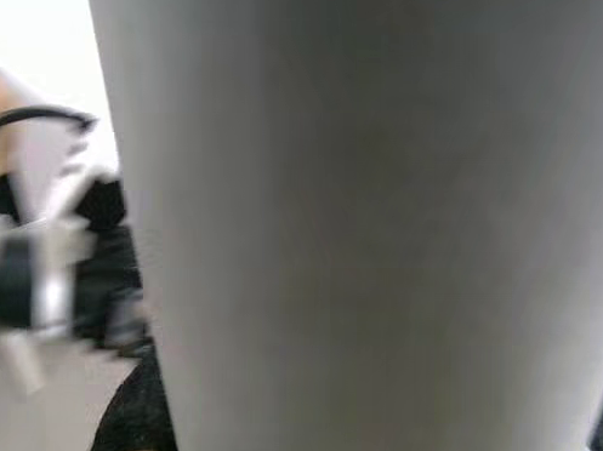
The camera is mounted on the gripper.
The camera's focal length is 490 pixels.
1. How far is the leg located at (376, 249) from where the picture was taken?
4.7 cm
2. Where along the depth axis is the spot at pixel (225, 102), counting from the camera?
4.6 cm
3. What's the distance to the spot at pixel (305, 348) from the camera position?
5.2 cm
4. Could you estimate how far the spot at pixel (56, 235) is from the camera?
19.9 cm
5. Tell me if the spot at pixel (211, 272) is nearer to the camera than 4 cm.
No
